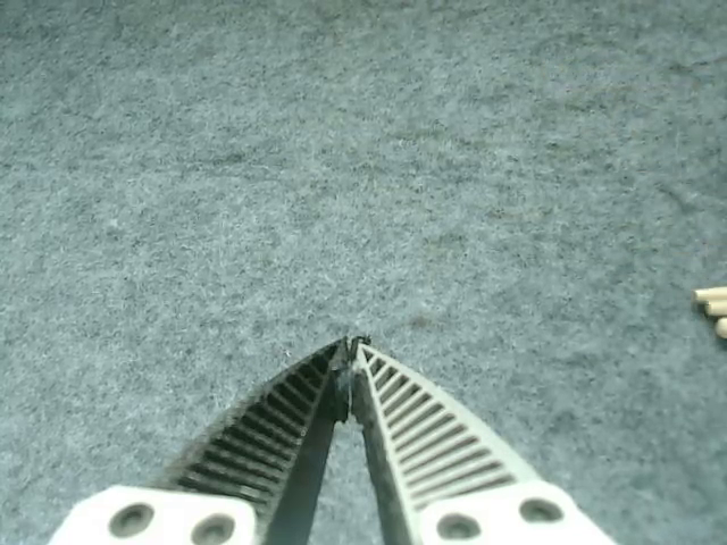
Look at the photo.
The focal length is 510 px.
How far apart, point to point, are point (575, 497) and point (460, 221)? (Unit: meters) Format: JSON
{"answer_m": 0.092}

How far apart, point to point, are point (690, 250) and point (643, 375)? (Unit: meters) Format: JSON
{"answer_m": 0.044}

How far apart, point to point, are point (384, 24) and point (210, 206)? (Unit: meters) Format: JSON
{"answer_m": 0.110}

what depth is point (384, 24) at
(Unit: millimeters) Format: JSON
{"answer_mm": 227}

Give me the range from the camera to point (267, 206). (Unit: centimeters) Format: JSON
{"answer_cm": 20.3}

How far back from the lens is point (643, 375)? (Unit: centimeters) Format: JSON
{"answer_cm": 15.1}

